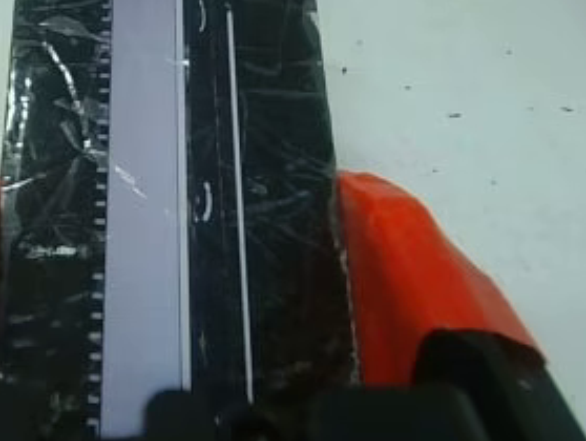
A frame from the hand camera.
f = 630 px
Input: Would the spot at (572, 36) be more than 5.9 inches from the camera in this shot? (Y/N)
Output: Y
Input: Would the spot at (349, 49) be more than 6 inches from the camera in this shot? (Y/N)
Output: Y
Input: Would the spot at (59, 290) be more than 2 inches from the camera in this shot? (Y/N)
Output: Y
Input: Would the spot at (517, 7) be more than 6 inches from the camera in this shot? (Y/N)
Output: Y
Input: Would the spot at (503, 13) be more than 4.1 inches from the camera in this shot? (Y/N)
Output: Y
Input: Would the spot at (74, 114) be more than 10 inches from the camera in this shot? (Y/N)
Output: N
